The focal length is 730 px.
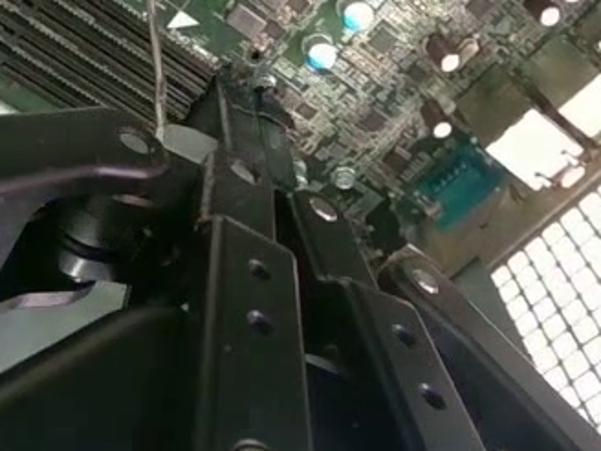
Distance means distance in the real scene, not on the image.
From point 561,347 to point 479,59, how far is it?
8.4cm

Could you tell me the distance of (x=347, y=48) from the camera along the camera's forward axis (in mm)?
212

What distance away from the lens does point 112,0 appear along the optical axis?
0.19m

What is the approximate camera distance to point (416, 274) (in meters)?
0.12

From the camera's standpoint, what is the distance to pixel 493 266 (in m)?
0.22

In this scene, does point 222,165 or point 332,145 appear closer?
point 222,165

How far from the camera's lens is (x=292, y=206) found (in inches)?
4.89

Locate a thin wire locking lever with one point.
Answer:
(154, 44)

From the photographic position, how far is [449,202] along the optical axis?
9.45 inches

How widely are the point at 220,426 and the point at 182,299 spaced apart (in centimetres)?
2.8

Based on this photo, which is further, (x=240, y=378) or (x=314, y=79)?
(x=314, y=79)

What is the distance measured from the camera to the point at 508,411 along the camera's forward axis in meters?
0.11

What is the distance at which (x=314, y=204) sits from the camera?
0.13 meters

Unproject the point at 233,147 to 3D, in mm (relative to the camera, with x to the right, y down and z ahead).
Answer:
(-12, -14, 129)

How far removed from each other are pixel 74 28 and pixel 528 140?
5.05 inches

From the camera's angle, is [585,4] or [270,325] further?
[585,4]

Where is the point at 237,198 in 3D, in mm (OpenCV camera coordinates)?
(-10, -4, 112)

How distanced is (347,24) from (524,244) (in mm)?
80
